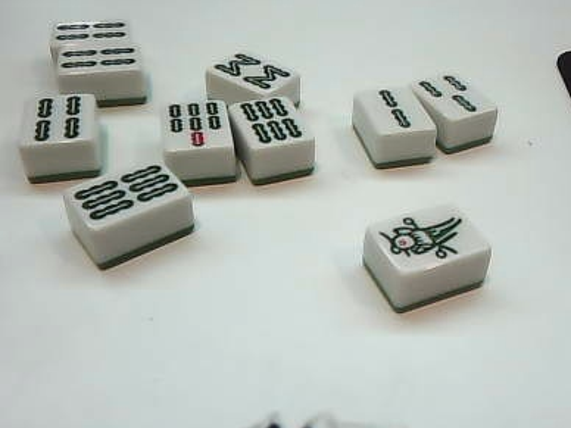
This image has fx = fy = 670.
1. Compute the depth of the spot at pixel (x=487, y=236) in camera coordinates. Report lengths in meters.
0.300 m
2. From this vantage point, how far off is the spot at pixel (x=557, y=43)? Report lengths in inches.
17.7 in
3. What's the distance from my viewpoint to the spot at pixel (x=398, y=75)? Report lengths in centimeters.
41.4 cm
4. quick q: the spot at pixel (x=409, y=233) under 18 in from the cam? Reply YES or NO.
YES
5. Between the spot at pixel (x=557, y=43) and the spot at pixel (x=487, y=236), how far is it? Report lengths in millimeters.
222 mm
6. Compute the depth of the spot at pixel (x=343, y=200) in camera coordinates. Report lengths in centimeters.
31.9 cm
